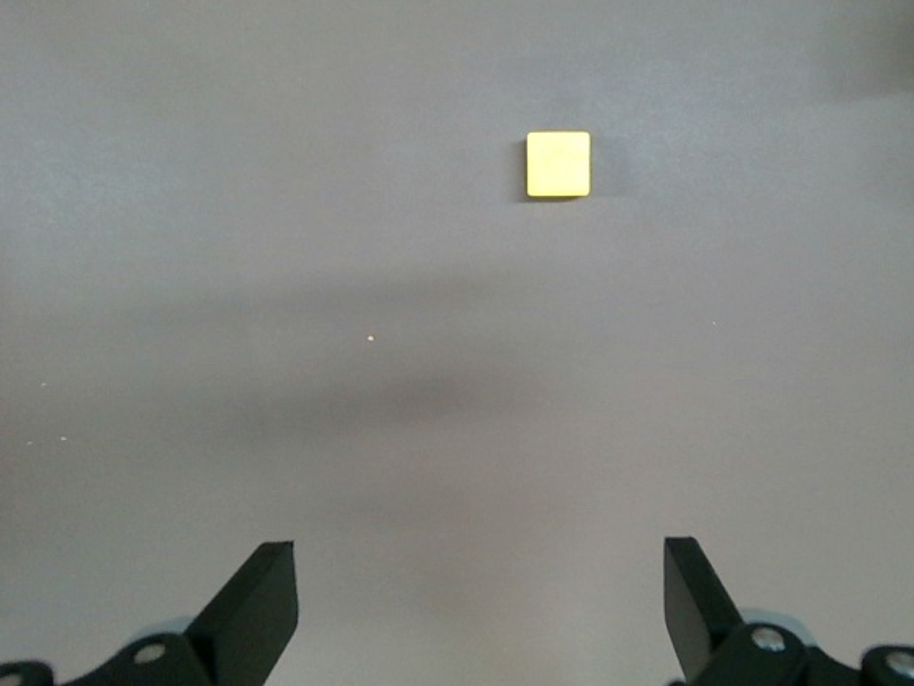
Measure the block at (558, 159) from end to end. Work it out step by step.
Actual size ≈ 5.1 cm
Edges: (558, 131), (558, 196)
Size in the image = 196 - 131 = 65 px
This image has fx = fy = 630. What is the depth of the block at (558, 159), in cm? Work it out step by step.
Distance from the camera = focal length * actual size / size in the image = 630 * 5.1 / 65 = 49.4 cm
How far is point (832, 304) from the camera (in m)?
0.557
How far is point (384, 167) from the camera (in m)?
0.539
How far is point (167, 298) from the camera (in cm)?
56.4
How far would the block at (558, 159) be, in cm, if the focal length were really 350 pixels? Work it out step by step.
Distance from the camera = focal length * actual size / size in the image = 350 * 5.1 / 65 = 27.5 cm
